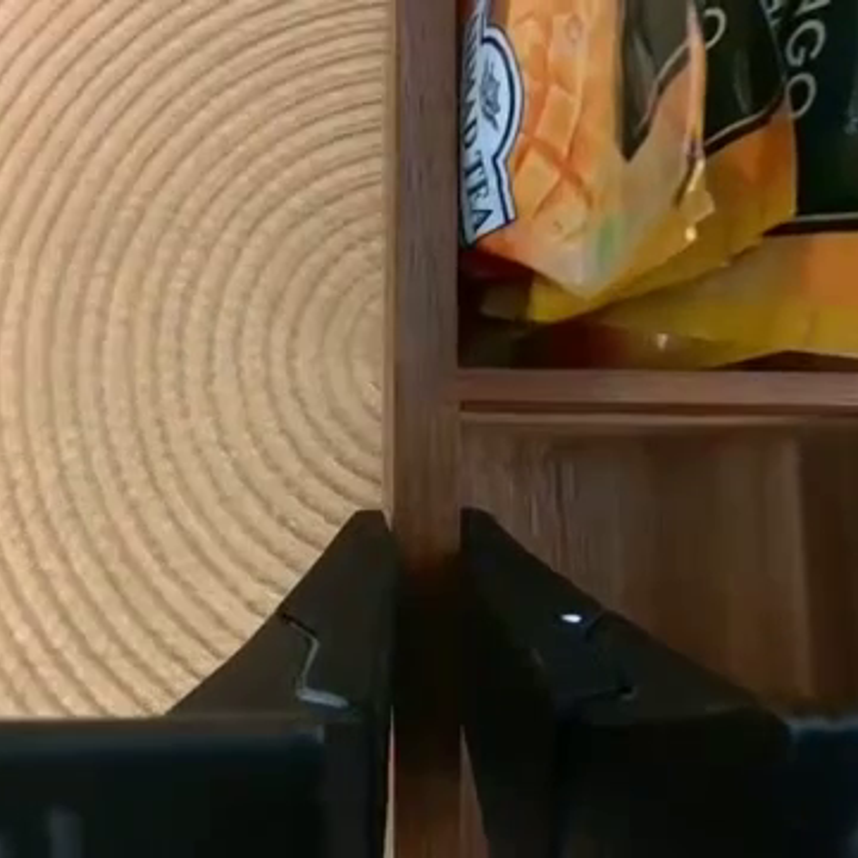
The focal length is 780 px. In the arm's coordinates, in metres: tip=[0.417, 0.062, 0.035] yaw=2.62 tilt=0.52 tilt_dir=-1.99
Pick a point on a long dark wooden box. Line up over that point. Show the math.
Long dark wooden box: pixel (423, 430)
Going straight down, the gripper lands at: (425, 552)
Error right in the image: about -0.002 m
Error up in the image: about 0.015 m
Image right, in the arm's axes = (cos(yaw), sin(yaw)) = (cos(2.62), sin(2.62)) = (-0.867, 0.498)
Image up, in the arm's axes = (-sin(yaw), cos(yaw)) = (-0.498, -0.867)
Move = error right * image right + error up * image up = -0.002 * (-0.867, 0.498) + 0.015 * (-0.498, -0.867) = (-0.006, -0.014) m
New position = tip + move = (0.417, 0.062) + (-0.006, -0.014) = (0.411, 0.048) m
Distance to move = sqrt((-0.006)^2 + (-0.014)^2) = 0.015 m
Lined up already (within 0.02 m)? 0.015 < 0.02, so yes
